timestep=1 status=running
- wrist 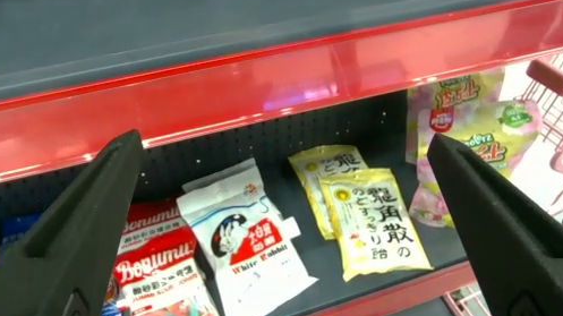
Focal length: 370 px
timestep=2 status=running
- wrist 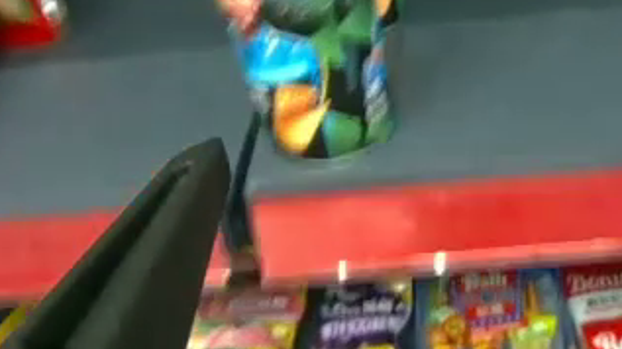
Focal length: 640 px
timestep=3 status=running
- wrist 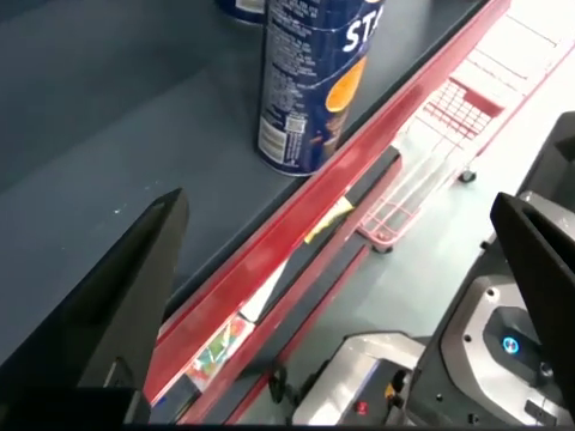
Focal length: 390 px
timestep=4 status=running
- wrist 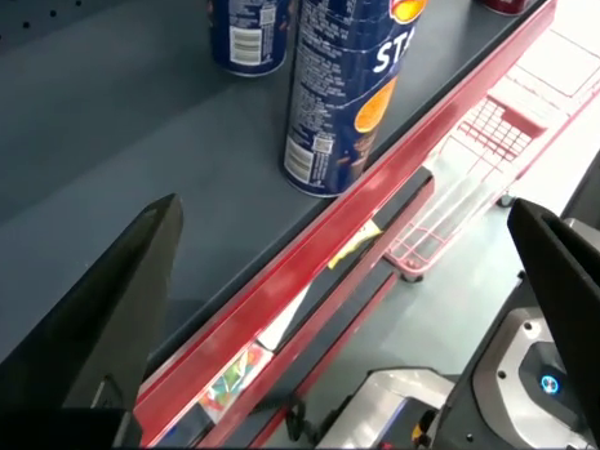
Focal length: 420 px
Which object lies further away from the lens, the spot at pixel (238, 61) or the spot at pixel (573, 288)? spot at pixel (238, 61)
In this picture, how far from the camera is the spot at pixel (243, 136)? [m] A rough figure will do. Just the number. 0.35
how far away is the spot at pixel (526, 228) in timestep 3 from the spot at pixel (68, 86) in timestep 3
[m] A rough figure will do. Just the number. 0.35
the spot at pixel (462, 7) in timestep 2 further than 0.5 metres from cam no
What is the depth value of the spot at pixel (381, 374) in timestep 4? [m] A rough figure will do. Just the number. 1.01
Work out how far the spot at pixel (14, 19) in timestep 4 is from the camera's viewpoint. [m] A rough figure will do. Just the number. 0.36
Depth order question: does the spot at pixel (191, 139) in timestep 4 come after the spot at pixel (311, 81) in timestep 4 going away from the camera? yes
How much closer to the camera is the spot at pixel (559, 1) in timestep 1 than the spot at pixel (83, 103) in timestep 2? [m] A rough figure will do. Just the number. 0.17
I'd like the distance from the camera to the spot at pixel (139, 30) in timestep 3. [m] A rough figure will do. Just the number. 0.37
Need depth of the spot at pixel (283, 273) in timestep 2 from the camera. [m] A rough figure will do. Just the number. 0.32
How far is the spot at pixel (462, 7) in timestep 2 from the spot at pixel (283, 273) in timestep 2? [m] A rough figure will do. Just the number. 0.21
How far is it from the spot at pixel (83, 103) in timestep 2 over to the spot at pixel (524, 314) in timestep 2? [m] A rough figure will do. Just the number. 0.47
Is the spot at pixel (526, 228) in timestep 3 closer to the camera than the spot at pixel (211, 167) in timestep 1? yes
